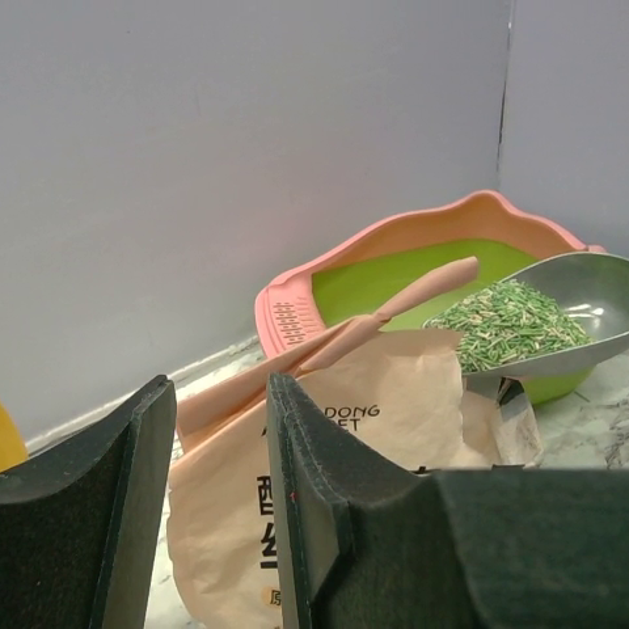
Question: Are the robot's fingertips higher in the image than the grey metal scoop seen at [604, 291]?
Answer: No.

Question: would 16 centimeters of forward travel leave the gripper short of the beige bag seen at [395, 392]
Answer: No.

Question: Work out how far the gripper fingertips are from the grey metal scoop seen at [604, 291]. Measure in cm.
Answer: 30.0 centimeters.

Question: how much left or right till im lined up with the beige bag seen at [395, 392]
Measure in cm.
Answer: Right: 8.8 centimeters.

